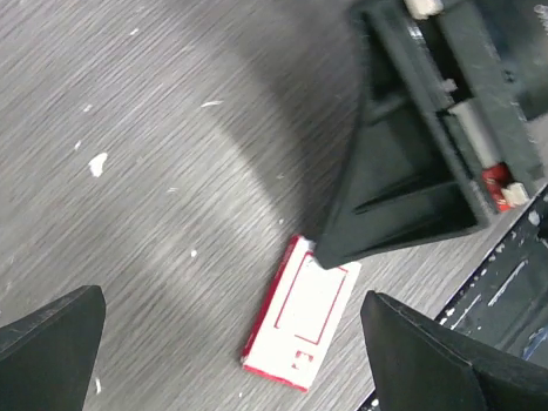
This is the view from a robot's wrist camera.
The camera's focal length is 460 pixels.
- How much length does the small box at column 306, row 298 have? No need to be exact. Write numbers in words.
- six centimetres
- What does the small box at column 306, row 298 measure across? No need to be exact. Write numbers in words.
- four centimetres
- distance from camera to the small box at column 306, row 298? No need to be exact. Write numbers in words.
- twenty-four centimetres
